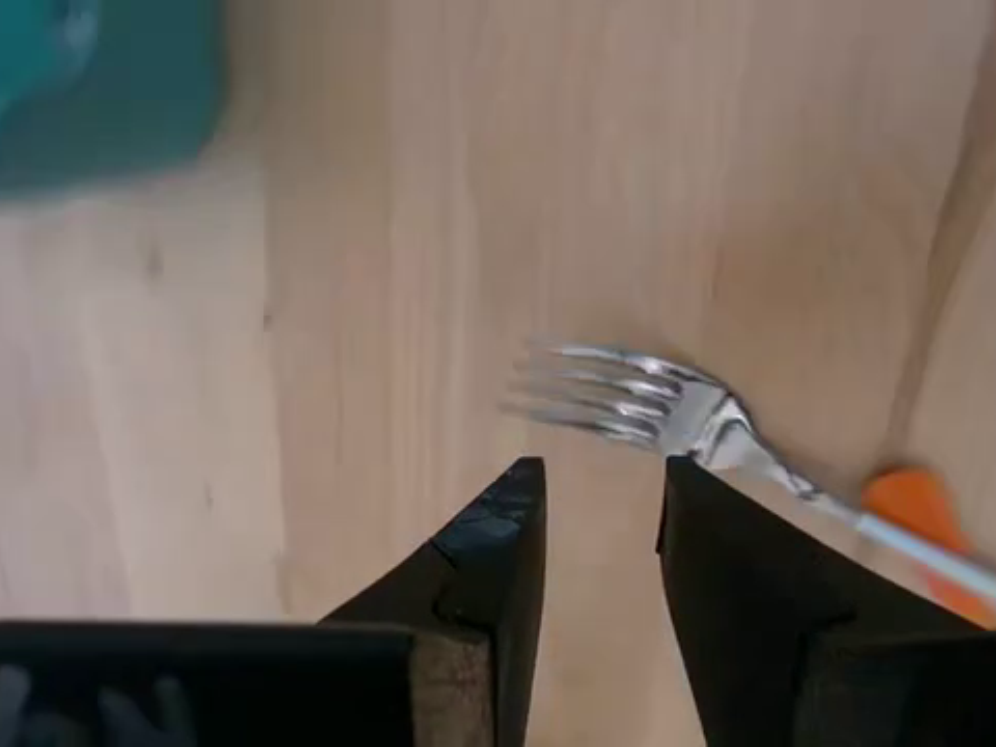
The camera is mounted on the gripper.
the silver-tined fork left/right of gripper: Right
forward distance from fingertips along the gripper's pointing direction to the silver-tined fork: 7.5 cm
